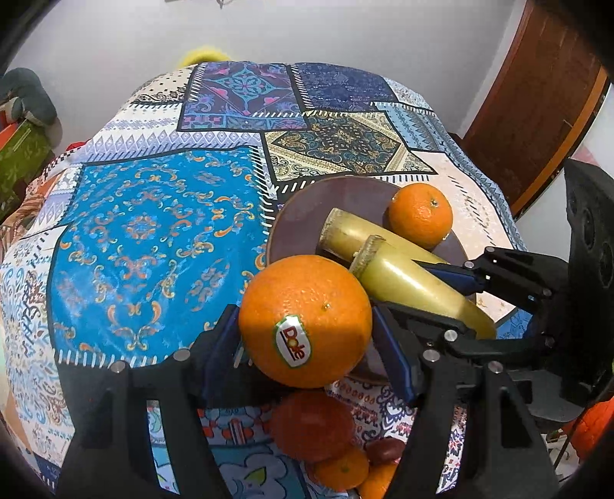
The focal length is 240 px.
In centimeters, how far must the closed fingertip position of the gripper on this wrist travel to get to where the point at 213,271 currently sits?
8.0

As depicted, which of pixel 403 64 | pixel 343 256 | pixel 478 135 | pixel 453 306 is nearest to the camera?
pixel 453 306

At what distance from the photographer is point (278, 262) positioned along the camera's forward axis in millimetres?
111

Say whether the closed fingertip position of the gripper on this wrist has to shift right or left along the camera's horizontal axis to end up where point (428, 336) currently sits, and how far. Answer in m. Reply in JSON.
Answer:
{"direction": "right", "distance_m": 0.063}

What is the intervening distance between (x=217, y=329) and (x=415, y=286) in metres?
0.108

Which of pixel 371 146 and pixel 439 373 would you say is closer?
pixel 439 373

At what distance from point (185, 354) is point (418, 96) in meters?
0.628

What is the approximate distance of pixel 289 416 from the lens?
103 millimetres

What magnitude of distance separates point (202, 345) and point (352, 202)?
181 mm

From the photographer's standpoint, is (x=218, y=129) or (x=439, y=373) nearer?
(x=439, y=373)

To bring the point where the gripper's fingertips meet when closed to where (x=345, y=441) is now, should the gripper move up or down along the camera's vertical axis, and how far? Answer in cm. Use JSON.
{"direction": "down", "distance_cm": 7.6}

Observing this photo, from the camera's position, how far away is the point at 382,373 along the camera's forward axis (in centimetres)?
14.1

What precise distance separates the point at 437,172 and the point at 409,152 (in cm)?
6.5

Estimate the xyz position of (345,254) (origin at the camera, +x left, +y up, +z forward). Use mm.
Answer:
(-27, -5, 170)

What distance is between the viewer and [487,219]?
0.274 m

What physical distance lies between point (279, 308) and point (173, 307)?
0.107 metres

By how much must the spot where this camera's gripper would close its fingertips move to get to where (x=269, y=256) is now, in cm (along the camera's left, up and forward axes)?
(2.7, 2.8, 3.7)

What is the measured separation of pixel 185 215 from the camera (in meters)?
0.192

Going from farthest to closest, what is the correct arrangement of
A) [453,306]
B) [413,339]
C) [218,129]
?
1. [218,129]
2. [453,306]
3. [413,339]

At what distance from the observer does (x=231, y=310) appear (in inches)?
4.04

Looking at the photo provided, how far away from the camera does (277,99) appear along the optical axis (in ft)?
1.178

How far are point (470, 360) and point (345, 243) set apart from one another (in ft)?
0.373

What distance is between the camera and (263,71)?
37.8cm

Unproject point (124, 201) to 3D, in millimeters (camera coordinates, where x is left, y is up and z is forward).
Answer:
(186, 47, 182)

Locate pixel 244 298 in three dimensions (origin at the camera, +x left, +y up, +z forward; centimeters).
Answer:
(2.9, -2.3, 10.2)

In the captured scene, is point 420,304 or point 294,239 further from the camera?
point 294,239

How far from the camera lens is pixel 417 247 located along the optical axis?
0.568ft
